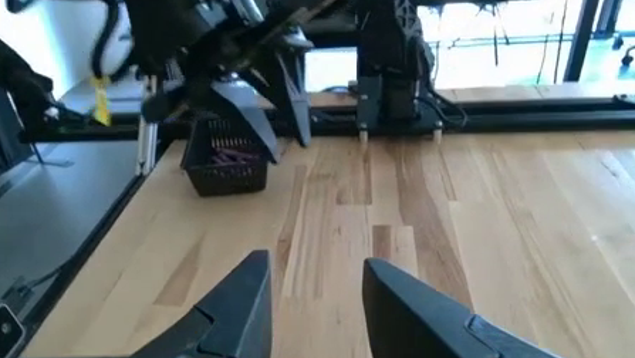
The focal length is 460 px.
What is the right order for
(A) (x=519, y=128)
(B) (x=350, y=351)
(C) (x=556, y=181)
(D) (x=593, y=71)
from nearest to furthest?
(B) (x=350, y=351) → (C) (x=556, y=181) → (A) (x=519, y=128) → (D) (x=593, y=71)

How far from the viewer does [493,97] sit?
2.561 ft

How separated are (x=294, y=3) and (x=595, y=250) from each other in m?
0.387

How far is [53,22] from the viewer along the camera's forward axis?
2853mm

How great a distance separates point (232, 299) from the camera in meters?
0.078

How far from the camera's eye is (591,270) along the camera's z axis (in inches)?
17.77

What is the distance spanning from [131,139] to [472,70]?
2.839 metres

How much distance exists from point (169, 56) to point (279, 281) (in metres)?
0.248

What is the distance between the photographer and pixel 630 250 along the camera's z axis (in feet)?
1.554

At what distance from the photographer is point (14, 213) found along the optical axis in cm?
208.3

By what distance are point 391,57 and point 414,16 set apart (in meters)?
0.061

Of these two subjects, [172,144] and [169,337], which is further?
[172,144]

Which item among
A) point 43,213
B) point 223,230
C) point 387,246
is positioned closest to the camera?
point 387,246

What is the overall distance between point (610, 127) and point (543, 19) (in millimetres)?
3023

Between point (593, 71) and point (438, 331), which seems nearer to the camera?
point (438, 331)

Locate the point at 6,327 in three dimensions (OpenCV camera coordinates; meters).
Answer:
(-0.269, 0.128, 0.375)

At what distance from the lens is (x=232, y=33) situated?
12.63 inches

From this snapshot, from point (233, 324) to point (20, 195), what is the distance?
8.628ft

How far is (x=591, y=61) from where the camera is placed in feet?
10.991

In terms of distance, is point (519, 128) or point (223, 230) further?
point (519, 128)

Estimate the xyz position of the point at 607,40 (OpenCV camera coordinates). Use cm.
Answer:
(214.7, -102.8, 360.3)

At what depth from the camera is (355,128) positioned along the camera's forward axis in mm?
712

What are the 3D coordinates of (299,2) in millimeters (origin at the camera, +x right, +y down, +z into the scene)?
(-13, -114, 301)
